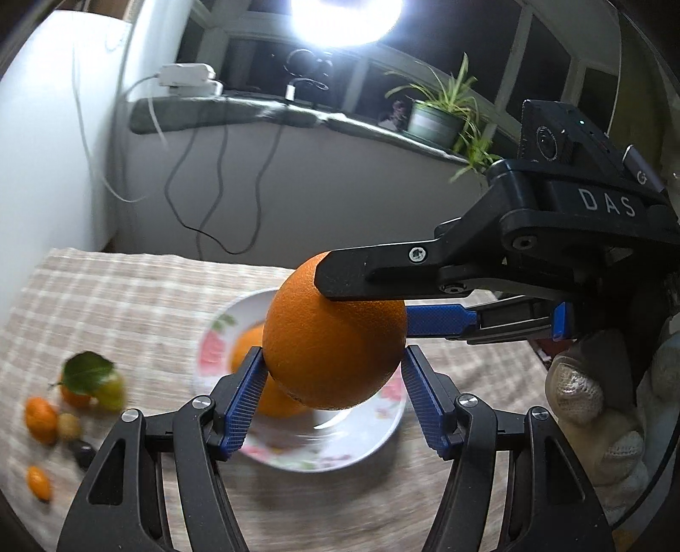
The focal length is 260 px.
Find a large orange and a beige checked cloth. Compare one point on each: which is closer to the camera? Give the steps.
Large orange: pixel (331, 353), depth: about 9.3 cm
Beige checked cloth: pixel (143, 311), depth: about 22.1 cm
Depths: 9.3 < 22.1
Closer to the camera: large orange
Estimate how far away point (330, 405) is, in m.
0.10
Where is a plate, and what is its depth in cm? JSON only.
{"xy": [315, 439], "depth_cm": 17.2}
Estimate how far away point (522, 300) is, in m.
0.11
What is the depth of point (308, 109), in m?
0.45
